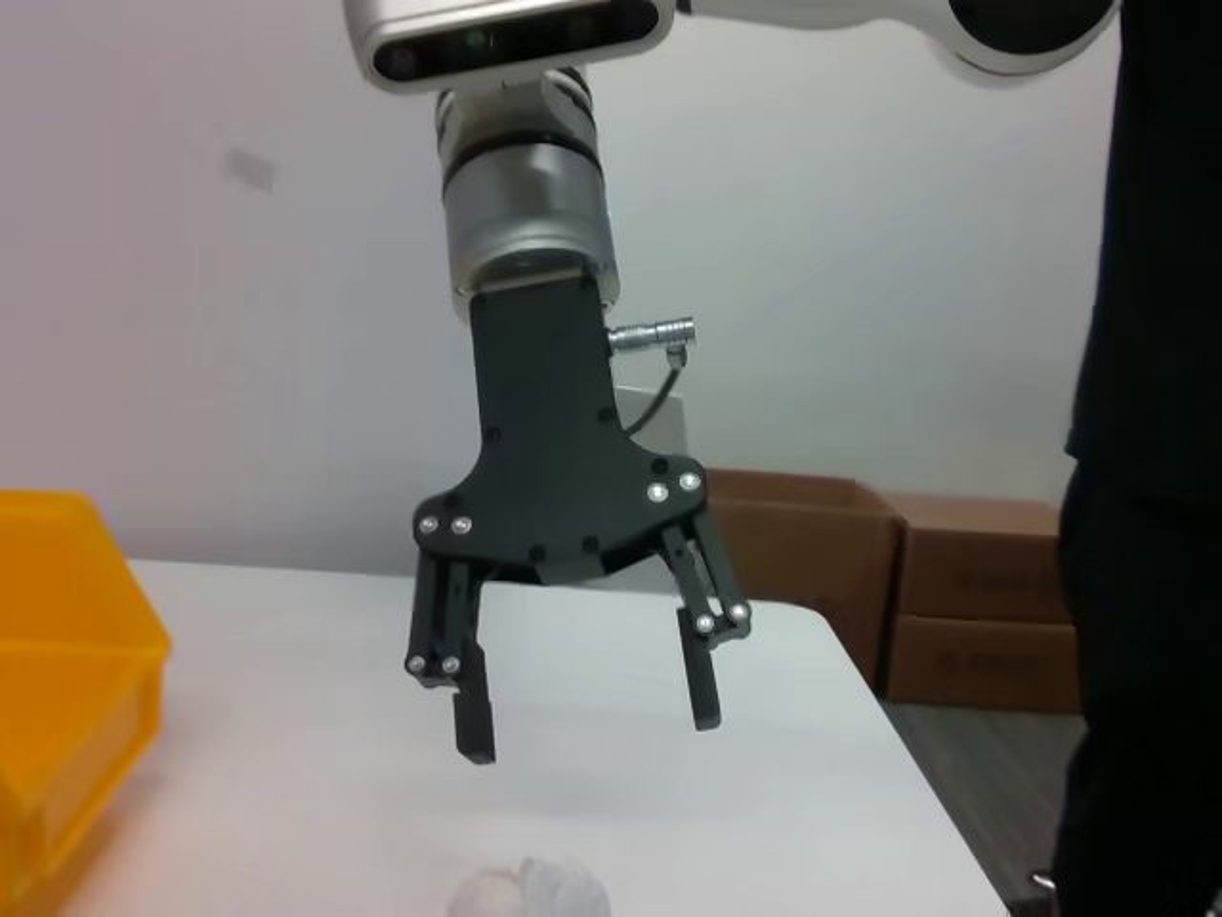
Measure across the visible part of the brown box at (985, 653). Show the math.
Actual size ≈ 19.3 cm
Opposite edges: (983, 704), (987, 622)
Size in the image = √((987 − 983)² + (704 − 622)²) = 82 px
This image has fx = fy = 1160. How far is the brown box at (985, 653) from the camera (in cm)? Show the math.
Distance from the camera = focal length × actual size / size in the image = 1160 × 19.3 / 82 = 273.0 cm
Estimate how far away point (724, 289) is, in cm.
278.4
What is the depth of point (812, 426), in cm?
289.5
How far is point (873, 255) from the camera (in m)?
2.807
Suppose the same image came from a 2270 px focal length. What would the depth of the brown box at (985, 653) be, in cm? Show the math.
Distance from the camera = focal length × actual size / size in the image = 2270 × 19.3 / 82 = 534.3 cm
